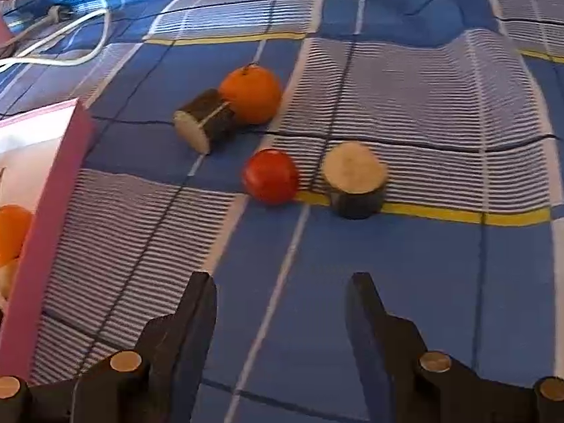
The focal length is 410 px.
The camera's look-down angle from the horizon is 52°.
